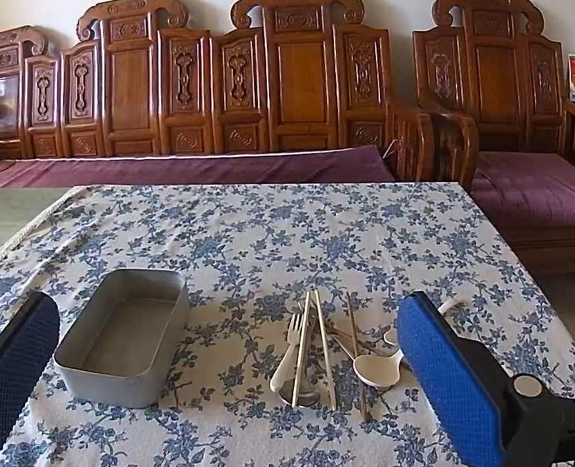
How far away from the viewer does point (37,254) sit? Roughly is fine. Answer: Approximately 0.70 metres.
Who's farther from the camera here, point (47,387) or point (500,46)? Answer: Point (500,46).
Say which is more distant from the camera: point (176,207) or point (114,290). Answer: Point (176,207).
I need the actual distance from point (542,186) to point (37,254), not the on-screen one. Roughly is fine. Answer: Approximately 1.36 metres.
